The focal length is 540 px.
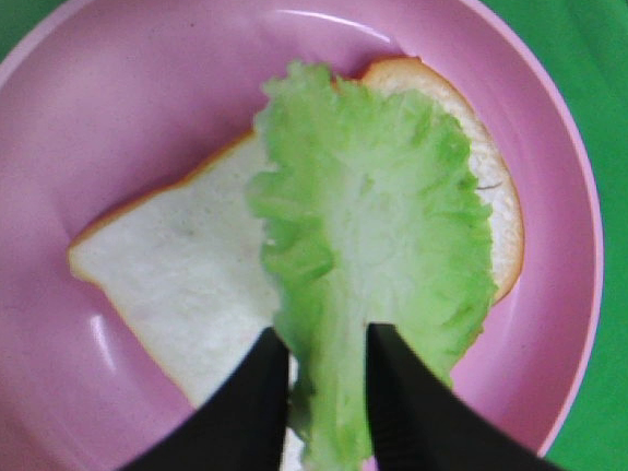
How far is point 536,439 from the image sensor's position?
74 millimetres

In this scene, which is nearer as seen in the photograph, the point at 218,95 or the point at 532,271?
the point at 218,95

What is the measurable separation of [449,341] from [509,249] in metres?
0.046

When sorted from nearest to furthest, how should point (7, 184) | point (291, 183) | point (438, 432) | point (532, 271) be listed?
point (438, 432)
point (291, 183)
point (7, 184)
point (532, 271)

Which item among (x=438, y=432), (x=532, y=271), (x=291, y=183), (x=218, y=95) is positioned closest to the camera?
(x=438, y=432)

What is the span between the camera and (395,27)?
0.177 m

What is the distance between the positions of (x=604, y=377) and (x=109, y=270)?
205 mm

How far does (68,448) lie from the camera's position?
17.3 centimetres

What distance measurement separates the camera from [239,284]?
0.165 meters

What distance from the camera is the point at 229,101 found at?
180 millimetres

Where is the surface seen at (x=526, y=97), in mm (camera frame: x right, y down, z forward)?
(71, -46, 179)

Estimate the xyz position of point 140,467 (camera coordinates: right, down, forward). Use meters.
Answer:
(-0.022, 0.029, 0.070)

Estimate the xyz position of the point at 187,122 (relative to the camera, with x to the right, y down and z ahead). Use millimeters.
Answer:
(-42, -37, 178)

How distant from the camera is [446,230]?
159mm

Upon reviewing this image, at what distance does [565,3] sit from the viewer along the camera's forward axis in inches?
8.05

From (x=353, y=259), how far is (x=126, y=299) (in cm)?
7.1

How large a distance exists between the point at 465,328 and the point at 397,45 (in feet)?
0.313

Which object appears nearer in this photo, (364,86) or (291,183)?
(291,183)

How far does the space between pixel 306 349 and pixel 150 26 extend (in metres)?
0.111

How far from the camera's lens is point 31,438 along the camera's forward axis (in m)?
0.167

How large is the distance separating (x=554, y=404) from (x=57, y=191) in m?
0.182

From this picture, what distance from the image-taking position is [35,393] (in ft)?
0.563
